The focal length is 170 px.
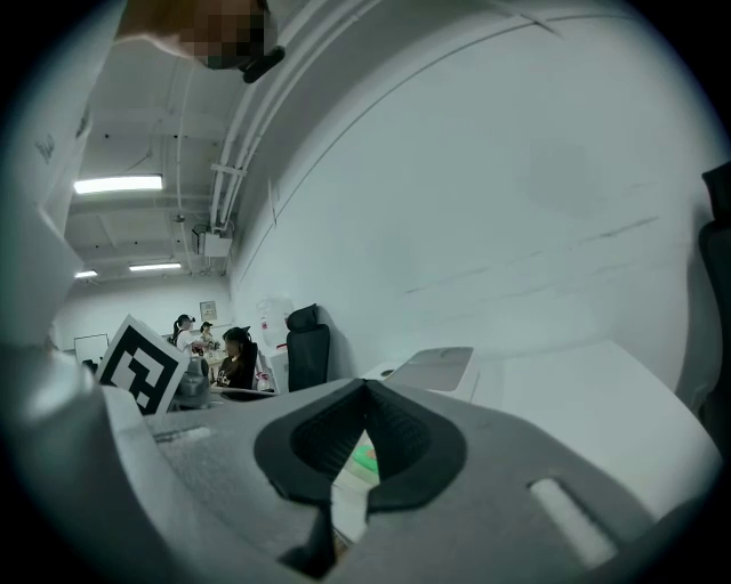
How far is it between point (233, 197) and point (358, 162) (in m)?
1.954

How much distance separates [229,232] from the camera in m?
2.601

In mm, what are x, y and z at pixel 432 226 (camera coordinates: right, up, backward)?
(249, 253, -619)

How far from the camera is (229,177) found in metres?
1.539

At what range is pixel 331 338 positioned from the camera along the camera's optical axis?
110.1 cm

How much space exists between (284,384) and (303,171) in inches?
68.19

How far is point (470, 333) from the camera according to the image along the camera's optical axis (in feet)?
1.838

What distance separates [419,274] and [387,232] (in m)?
0.245

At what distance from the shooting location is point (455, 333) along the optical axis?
596mm

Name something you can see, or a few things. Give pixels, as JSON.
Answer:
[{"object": "package", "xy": [366, 460]}]

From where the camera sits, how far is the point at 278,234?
1548 mm

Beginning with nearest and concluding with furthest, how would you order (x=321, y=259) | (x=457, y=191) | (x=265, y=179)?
1. (x=457, y=191)
2. (x=321, y=259)
3. (x=265, y=179)

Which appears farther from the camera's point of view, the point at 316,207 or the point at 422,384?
the point at 316,207

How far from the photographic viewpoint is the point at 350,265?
0.928m

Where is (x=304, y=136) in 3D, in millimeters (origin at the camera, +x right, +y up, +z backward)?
(-572, 1409, -1192)

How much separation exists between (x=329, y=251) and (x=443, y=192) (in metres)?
0.712

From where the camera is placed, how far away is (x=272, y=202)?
64.25 inches

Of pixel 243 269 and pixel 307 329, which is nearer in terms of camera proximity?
pixel 307 329
